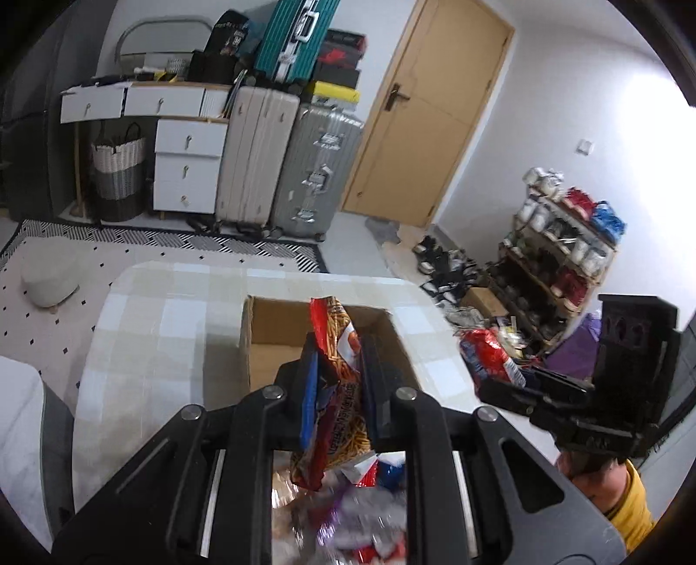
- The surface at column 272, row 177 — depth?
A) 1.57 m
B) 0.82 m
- A
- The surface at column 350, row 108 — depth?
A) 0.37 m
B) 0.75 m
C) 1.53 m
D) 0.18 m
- C
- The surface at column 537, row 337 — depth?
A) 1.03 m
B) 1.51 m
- B
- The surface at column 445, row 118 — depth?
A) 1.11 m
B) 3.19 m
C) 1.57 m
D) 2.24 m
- D
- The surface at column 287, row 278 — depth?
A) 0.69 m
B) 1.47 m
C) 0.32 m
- A
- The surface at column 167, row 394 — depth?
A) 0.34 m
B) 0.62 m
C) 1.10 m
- A
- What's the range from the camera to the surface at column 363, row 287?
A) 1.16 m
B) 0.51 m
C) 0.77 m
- C
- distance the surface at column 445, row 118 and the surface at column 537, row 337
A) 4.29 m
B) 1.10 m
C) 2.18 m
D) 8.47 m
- C
